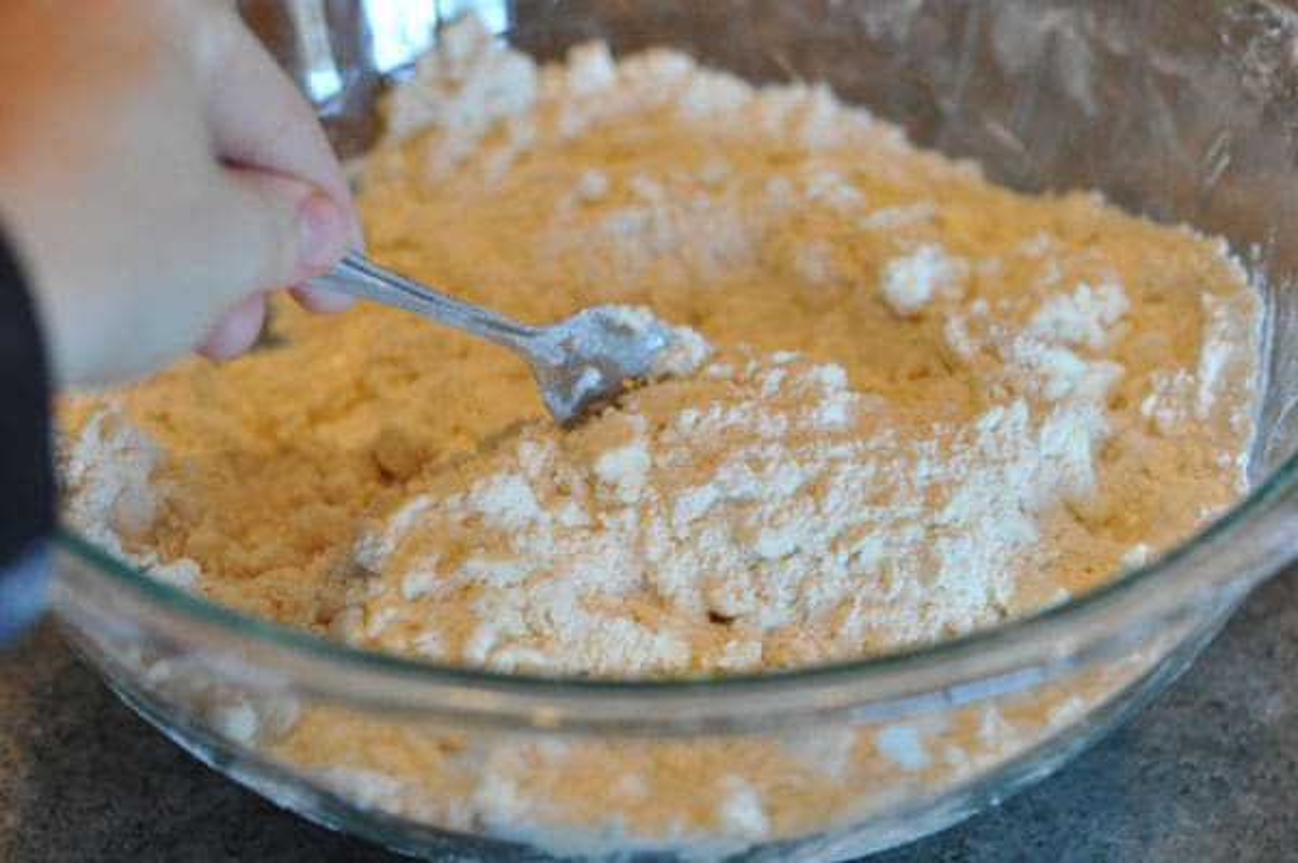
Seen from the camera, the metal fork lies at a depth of 47 centimetres.
